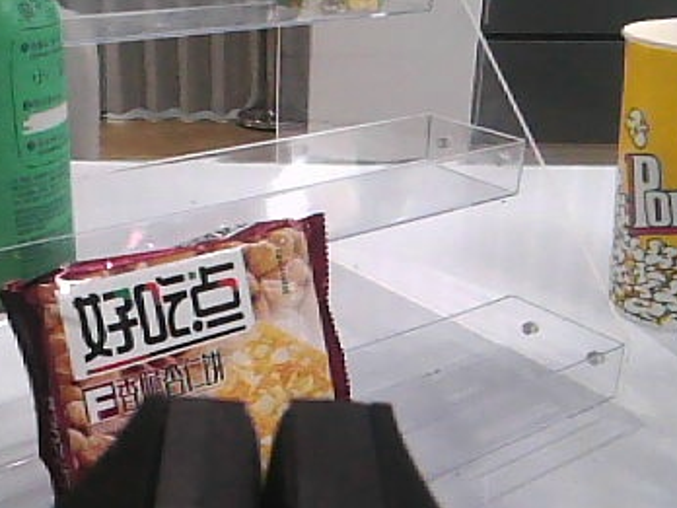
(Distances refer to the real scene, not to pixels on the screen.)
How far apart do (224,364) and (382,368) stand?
19.1 centimetres

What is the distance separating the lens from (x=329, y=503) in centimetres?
9.0

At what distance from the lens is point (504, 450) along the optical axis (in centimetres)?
48.2

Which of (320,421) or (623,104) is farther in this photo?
(623,104)

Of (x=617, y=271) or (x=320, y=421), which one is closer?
(x=320, y=421)

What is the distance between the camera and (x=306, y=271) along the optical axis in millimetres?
407

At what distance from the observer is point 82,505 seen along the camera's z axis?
87mm

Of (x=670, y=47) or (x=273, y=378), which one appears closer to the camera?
(x=273, y=378)

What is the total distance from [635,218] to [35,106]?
391 millimetres

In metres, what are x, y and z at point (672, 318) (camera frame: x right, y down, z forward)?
(0.205, 0.040, 0.610)

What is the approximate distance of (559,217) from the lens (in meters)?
0.817

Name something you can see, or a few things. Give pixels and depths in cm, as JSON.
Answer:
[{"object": "snack bag", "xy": [183, 343], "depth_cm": 36.7}]

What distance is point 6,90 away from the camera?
343 millimetres

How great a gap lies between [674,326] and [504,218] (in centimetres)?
22.0

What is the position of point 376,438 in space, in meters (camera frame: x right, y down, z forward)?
(0.004, 0.020, 0.105)

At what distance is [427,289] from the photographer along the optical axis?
26.19 inches

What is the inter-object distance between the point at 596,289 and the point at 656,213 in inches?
3.79

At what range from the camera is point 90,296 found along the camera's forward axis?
1.131ft
